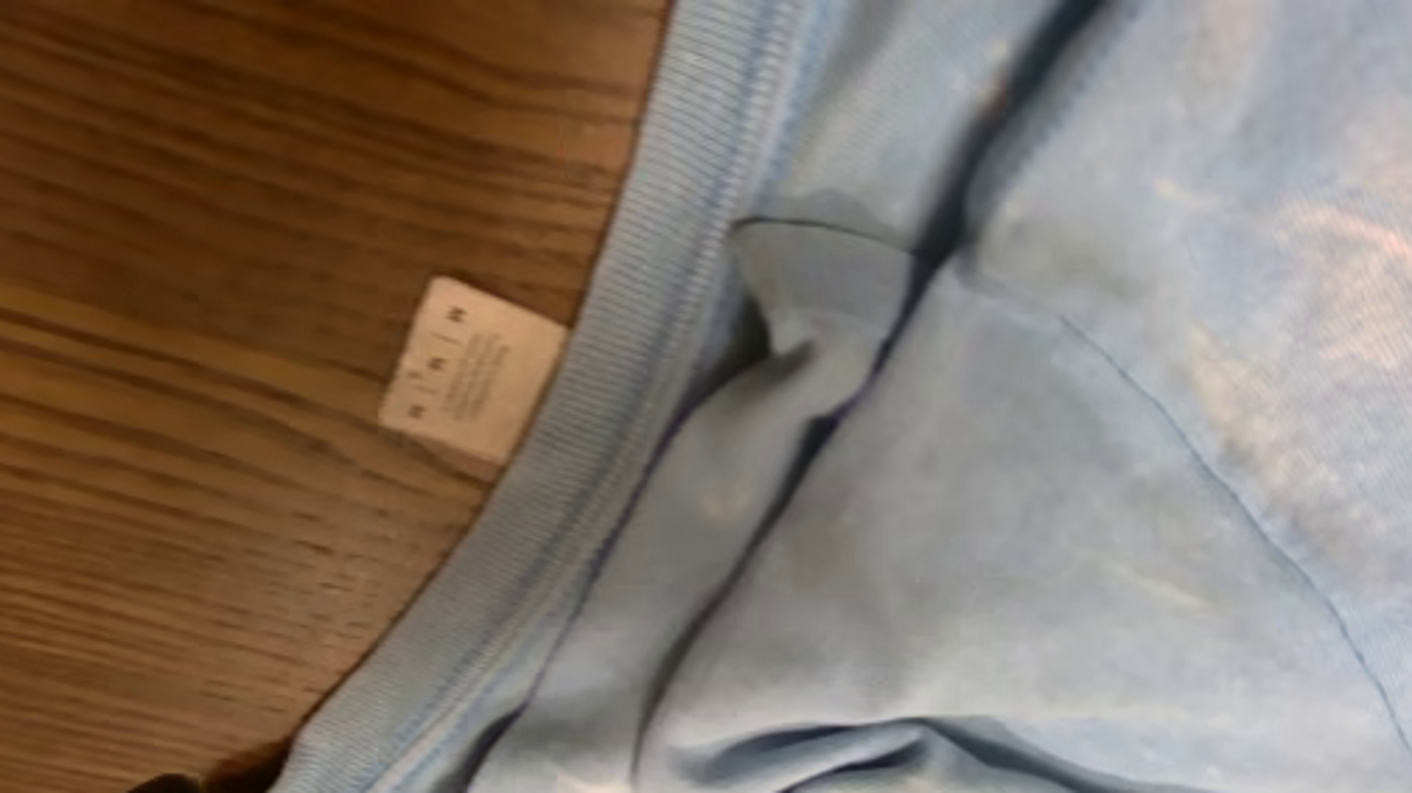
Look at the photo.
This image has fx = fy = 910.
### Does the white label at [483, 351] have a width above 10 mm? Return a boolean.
true

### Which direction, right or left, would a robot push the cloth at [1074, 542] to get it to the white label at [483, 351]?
left

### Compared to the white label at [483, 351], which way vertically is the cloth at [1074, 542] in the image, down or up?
down

